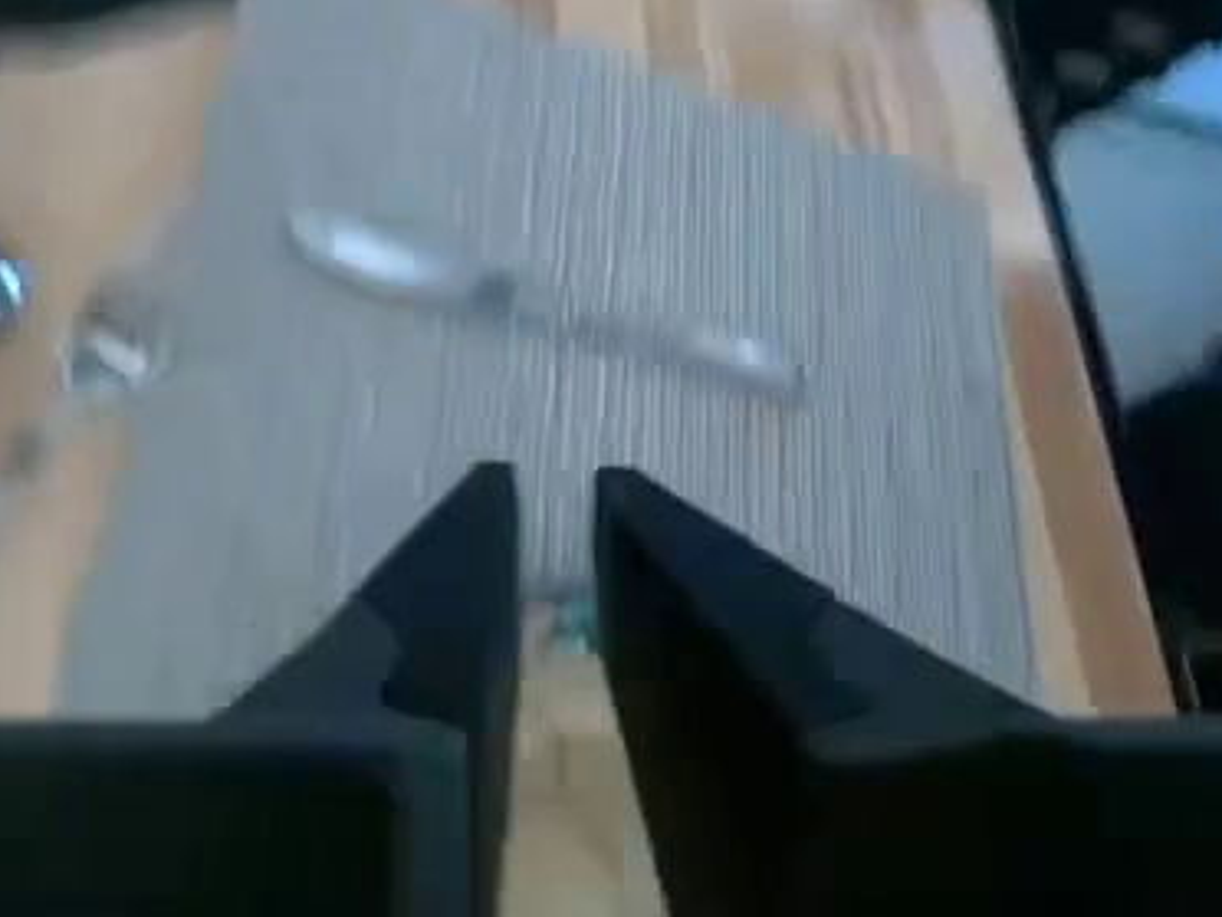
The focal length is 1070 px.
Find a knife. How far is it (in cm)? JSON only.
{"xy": [382, 261], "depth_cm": 38.3}
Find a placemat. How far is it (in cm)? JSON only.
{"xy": [412, 113], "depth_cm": 41.4}
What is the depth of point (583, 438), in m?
0.39
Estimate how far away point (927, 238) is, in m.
0.50
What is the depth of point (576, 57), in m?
0.46
